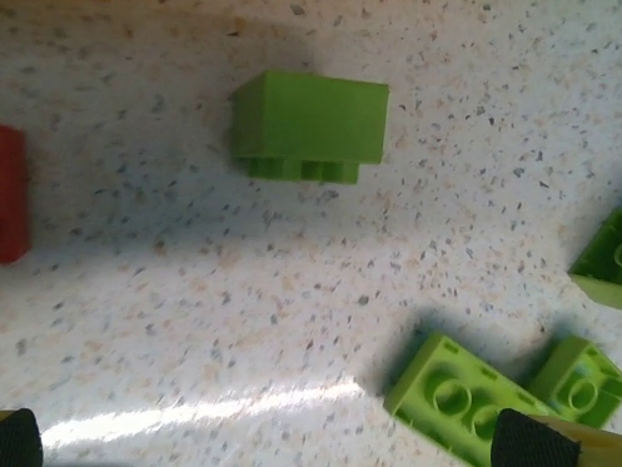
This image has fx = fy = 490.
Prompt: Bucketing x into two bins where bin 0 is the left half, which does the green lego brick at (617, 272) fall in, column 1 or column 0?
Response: Column 1

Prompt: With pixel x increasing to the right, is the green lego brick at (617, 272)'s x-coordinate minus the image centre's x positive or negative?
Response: Positive

